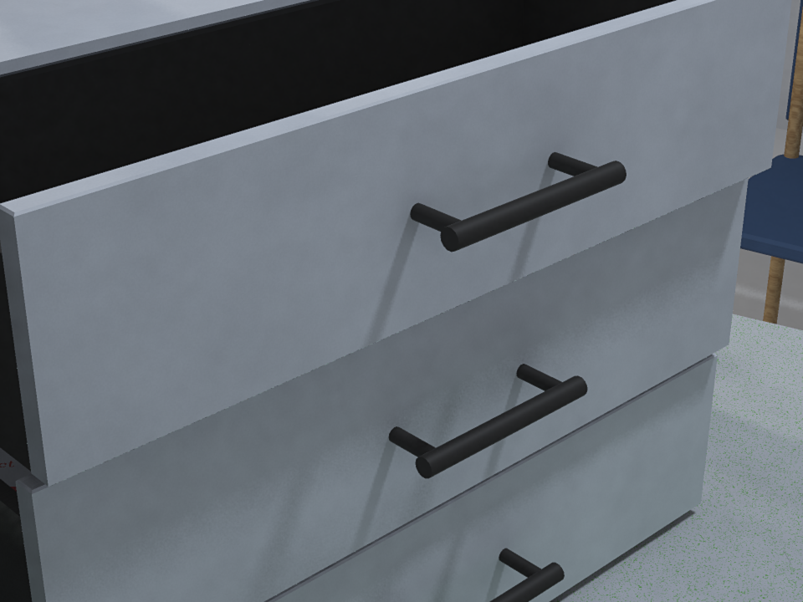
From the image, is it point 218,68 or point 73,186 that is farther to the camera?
point 218,68

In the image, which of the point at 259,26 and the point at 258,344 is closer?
the point at 258,344

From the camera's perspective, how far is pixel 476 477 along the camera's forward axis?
757mm

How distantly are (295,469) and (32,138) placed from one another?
8.07 inches

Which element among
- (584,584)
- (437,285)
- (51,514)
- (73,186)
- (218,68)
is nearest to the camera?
(73,186)

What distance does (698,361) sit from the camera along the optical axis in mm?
894

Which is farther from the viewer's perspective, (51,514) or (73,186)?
(51,514)

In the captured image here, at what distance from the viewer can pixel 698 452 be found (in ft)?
3.043

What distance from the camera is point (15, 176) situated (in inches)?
27.74

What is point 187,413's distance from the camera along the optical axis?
0.582 metres

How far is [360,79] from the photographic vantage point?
841 millimetres

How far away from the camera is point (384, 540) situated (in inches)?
28.86

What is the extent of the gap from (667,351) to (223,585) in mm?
318

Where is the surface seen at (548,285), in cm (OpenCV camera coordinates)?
(7.4, -0.8, 74.5)

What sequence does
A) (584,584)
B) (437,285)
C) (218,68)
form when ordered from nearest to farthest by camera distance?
(437,285) < (218,68) < (584,584)

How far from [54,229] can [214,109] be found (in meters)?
0.277

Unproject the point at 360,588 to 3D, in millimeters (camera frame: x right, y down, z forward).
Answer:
(-21, 143, 732)

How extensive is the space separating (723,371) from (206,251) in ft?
2.125

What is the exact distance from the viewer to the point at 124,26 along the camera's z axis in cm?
66.7

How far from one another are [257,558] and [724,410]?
0.508m

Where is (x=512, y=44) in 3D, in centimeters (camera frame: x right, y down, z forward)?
(6.9, -16.0, 92.2)

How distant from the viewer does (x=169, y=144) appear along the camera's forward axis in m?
0.762

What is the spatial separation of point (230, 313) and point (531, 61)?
7.23 inches
